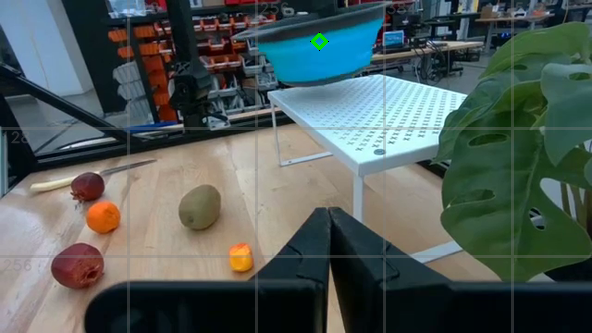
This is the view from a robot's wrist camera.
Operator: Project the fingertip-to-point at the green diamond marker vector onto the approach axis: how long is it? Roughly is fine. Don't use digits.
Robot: twenty-six centimetres
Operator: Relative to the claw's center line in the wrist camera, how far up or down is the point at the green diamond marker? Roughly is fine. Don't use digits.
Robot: up by seven centimetres
